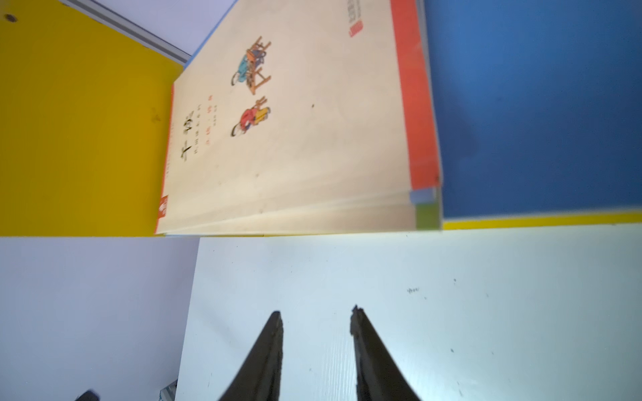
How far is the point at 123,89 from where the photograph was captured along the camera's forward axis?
23.3 cm

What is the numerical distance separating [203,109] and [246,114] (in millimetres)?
78

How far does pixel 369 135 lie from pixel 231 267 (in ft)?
1.356

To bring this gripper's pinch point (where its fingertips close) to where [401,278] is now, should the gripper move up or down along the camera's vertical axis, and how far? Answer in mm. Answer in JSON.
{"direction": "down", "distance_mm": 23}

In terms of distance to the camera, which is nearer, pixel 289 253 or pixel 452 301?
pixel 452 301

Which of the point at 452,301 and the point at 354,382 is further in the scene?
the point at 354,382

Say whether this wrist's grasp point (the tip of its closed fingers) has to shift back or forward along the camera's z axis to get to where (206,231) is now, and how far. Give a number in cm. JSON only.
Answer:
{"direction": "forward", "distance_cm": 7.3}

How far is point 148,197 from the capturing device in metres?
0.239

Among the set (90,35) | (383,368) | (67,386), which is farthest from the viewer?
(67,386)

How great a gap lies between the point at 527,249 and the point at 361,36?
17.7 centimetres

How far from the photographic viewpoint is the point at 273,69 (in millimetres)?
138

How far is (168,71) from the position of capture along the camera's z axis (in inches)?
10.51

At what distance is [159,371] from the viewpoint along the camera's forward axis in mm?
515

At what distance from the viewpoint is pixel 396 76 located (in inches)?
3.12

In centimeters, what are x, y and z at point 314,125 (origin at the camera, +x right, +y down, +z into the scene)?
(0.0, -3.1, 10.6)

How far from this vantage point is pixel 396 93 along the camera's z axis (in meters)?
0.078

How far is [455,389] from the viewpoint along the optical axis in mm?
181

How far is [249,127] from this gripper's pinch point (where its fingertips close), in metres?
0.114

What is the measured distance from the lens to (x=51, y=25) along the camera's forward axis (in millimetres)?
199

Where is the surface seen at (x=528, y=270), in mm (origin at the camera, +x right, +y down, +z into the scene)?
(151, 49, 159)

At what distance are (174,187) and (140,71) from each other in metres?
0.132

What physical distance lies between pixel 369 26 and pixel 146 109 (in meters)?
0.259

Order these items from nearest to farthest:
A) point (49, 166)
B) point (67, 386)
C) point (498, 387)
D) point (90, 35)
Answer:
point (498, 387) → point (49, 166) → point (90, 35) → point (67, 386)

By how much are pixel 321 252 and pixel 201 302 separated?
0.368 m

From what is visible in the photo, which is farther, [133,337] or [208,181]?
[133,337]

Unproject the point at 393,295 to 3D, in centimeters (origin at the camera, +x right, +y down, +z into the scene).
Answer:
(7.7, 9.1, 22.0)

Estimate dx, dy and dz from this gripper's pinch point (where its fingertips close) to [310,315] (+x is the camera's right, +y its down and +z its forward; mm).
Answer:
(-6, 92, 192)
